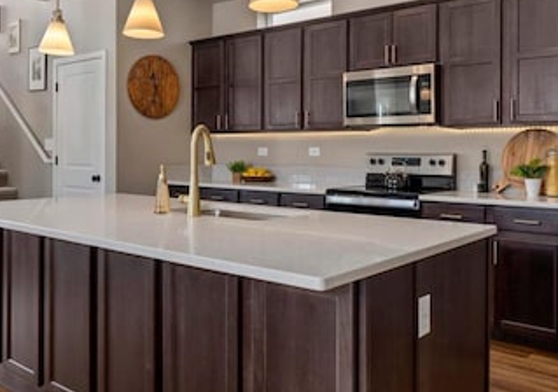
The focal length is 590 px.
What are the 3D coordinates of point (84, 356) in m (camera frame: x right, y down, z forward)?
(-0.78, 0.64, 2.43)

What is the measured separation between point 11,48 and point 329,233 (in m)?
5.66

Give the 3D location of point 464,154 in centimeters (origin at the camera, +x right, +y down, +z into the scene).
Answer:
(136, -30, 433)

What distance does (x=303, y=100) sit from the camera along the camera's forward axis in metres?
4.91

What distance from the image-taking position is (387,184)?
4492 millimetres

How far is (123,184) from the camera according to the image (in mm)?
5214

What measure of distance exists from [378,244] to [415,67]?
2578mm

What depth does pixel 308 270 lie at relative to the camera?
1.52m

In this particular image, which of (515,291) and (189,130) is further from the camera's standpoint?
(189,130)

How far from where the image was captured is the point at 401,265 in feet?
5.64

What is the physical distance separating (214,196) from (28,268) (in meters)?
2.61

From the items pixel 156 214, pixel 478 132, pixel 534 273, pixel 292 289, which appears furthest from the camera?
pixel 478 132

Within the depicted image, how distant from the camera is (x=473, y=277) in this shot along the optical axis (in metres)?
2.16

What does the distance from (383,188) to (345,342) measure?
309 centimetres

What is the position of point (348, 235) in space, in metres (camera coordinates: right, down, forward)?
(0.25, 0.14, 2.11)

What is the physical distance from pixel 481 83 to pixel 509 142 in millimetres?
486

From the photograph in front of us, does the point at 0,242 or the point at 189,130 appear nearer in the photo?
the point at 0,242

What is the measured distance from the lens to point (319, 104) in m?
4.80

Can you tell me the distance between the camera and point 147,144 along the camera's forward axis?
5.37 metres

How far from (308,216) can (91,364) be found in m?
1.09

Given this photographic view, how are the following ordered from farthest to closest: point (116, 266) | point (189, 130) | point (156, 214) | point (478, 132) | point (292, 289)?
1. point (189, 130)
2. point (478, 132)
3. point (156, 214)
4. point (116, 266)
5. point (292, 289)

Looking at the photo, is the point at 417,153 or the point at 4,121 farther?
the point at 4,121

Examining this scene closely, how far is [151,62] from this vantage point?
211 inches
